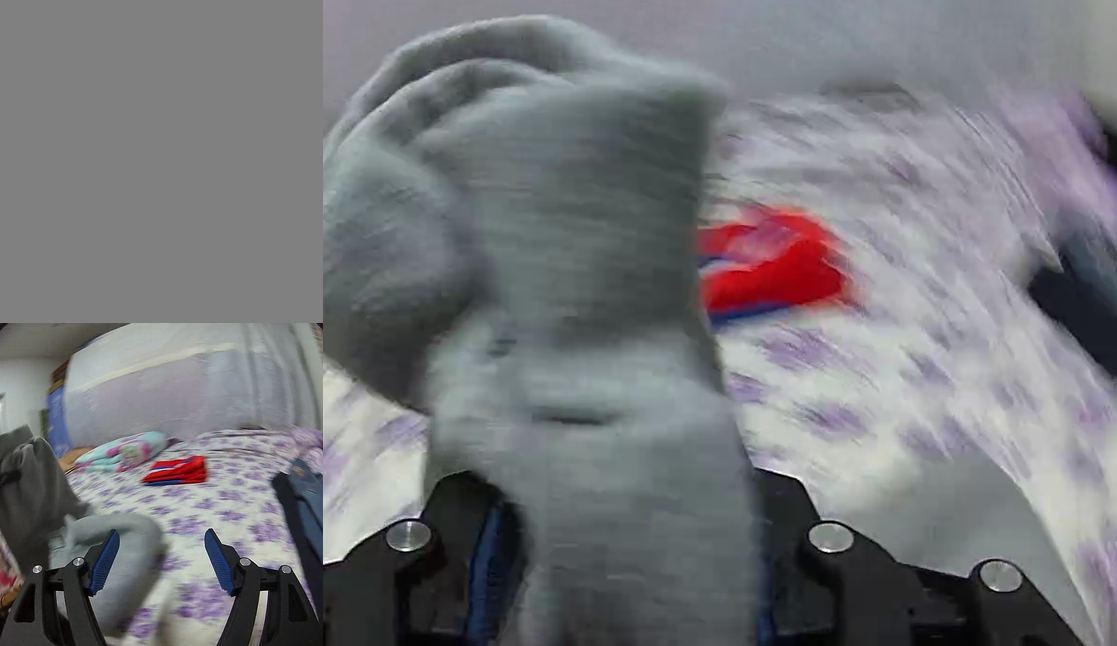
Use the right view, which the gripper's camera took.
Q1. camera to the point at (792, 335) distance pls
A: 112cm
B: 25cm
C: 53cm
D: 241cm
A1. C

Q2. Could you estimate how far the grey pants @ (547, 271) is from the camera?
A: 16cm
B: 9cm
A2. B

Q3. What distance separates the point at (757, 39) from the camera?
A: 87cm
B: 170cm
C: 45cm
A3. A

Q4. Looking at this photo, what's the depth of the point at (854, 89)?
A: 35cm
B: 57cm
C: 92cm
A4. C

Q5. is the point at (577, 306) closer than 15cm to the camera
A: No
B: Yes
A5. B

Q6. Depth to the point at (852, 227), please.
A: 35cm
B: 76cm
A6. B

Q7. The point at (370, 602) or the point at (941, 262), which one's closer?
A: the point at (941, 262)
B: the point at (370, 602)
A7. B

